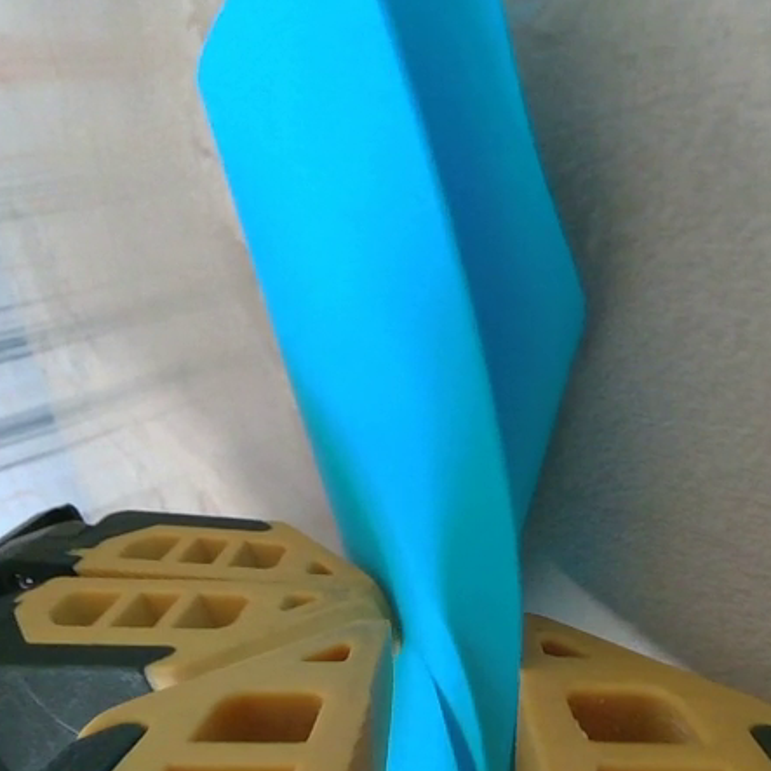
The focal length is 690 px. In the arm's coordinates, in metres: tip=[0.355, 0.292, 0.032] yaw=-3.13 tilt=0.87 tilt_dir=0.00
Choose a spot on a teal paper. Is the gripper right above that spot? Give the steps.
Teal paper: pixel (368, 112)
Spot straight below the gripper: (553, 580)
Error right in the image ≈ -0.011 m
Error up in the image ≈ 0.067 m
Image right, in the arm's axes = (cos(yaw), sin(yaw)) = (cos(-3.13), sin(-3.13)) = (-1.000, -0.012)
Image up, in the arm's axes = (-sin(yaw), cos(yaw)) = (0.012, -1.000)
Move = error right · image right + error up · image up = -0.011 · (-1.000, -0.012) + 0.067 · (0.012, -1.000) = (0.012, -0.067) m
Goal = tip + move = (0.355, 0.292) + (0.012, -0.067) = (0.367, 0.225) m
Distance to move = √(0.012² + (-0.067)²) = 0.068 m
Lined up (within 0.02 m)? 0.068 ≥ 0.02, so no
